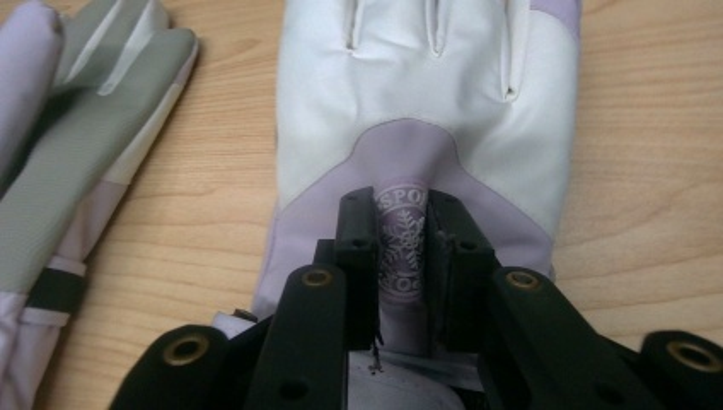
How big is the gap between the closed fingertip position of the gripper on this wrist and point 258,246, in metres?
0.07

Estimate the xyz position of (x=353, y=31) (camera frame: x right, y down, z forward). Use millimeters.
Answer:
(-2, -51, 109)

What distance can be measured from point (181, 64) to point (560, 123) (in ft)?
0.61

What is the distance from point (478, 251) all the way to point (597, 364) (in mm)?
28

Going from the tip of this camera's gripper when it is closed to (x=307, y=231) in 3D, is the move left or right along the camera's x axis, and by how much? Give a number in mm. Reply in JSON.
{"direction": "left", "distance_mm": 25}

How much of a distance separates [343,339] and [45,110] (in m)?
0.21

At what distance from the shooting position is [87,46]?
0.21 metres

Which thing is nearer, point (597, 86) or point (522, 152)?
point (522, 152)

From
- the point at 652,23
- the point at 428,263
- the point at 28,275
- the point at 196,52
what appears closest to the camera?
the point at 428,263

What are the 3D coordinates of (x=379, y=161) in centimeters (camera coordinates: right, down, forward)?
(0.5, -1.1, 9.8)

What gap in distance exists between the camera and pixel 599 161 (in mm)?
140

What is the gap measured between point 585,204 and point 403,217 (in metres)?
0.08

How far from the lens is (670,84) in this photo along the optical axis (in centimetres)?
14.7

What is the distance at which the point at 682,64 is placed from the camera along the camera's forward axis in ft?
0.49

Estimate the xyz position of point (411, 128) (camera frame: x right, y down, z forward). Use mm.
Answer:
(13, -20, 96)

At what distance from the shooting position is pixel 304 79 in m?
0.11

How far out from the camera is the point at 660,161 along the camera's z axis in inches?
5.31

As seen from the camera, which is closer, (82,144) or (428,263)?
(428,263)

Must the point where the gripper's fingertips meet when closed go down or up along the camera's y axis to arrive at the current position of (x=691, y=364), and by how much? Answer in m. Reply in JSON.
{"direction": "down", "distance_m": 0.017}

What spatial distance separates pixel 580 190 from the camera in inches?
5.39

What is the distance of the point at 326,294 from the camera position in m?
0.07

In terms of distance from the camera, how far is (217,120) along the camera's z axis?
0.19m

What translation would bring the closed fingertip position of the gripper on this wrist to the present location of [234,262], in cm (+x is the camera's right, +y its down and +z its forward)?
(-6.3, 1.8, 4.5)

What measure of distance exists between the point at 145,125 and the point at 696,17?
9.94 inches

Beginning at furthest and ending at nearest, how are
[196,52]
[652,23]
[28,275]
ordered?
1. [196,52]
2. [652,23]
3. [28,275]

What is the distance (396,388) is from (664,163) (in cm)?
12.8
